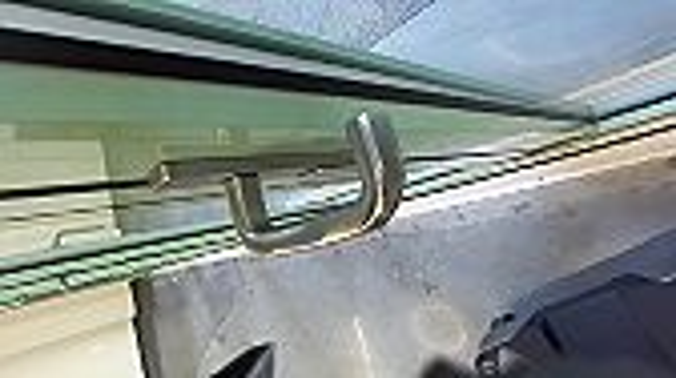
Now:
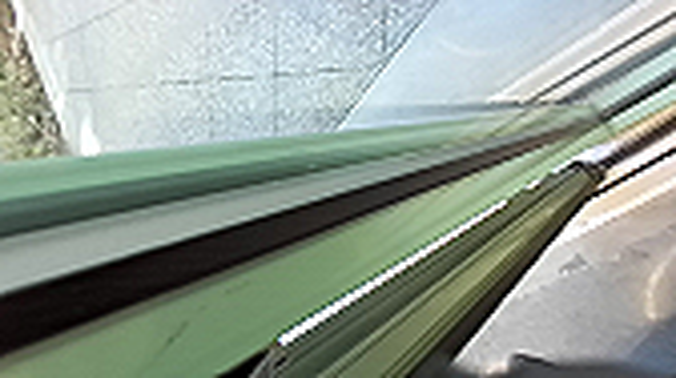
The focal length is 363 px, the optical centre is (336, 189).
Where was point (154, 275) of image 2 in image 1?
moved
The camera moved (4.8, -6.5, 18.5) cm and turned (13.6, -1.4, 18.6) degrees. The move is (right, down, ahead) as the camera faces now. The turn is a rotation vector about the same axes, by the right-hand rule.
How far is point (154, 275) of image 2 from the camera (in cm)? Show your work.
Same point in image 1: it moved, so can't triangulate
Estimated depth ≈ 14.3 cm
